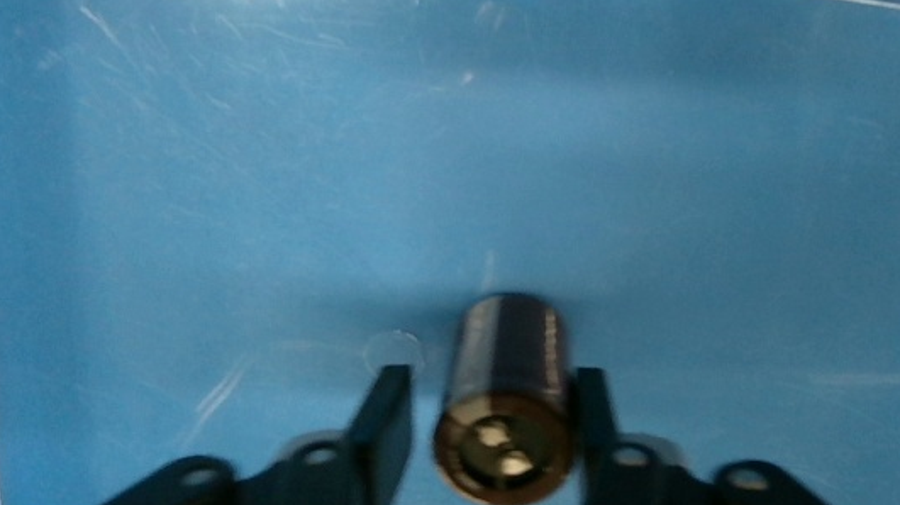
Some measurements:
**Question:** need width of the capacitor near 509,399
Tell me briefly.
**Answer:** Something like 27 mm.

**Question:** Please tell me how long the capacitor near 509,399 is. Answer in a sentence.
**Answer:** It measures roughly 49 mm.

